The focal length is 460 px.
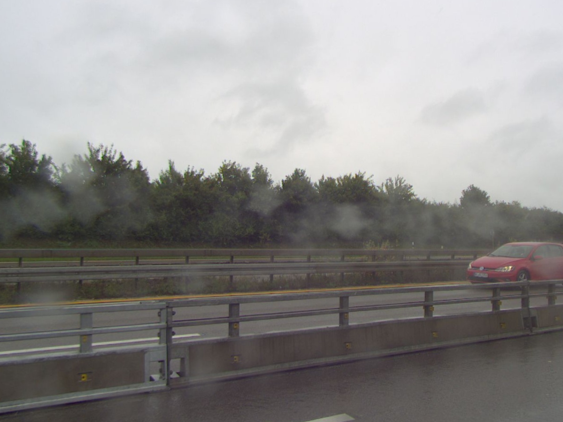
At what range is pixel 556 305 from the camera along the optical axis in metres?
7.93

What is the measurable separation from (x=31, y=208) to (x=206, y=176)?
13.9 m

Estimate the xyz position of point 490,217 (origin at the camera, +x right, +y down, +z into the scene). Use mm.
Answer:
(26733, 798, 58569)

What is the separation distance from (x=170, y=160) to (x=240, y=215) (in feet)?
24.7

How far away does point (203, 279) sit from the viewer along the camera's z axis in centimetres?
1329

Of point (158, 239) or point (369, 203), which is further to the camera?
point (369, 203)

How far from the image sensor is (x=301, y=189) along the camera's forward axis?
44362 mm

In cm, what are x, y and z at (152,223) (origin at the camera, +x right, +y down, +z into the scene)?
(-1039, 102, 3767)

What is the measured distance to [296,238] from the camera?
43.5 m

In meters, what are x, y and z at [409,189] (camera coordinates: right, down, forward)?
(14.17, -2.25, 51.03)

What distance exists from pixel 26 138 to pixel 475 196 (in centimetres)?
4942

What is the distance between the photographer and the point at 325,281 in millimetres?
14586

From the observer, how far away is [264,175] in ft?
140

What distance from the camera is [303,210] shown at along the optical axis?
147 feet

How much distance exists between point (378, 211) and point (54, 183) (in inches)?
1210

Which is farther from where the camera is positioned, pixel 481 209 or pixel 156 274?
pixel 481 209

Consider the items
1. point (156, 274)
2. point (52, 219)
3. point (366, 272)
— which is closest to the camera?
point (156, 274)

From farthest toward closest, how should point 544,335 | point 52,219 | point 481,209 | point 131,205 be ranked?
point 481,209, point 131,205, point 52,219, point 544,335

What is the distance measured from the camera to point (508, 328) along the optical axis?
7.68 meters

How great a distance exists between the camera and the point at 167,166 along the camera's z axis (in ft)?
130

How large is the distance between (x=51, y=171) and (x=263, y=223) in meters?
17.7

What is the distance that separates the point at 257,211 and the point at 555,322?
35.3 meters

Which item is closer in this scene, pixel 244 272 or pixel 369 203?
pixel 244 272
